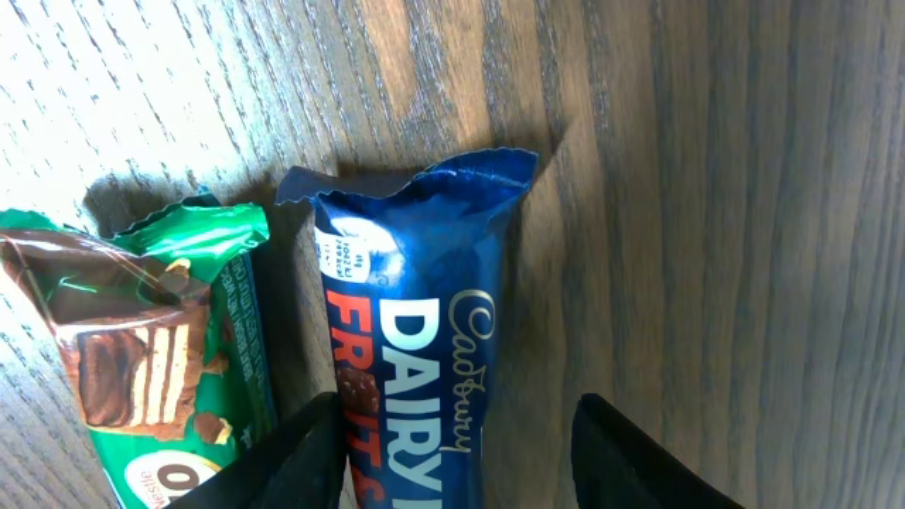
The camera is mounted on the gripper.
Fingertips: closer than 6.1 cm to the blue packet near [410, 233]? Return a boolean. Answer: True
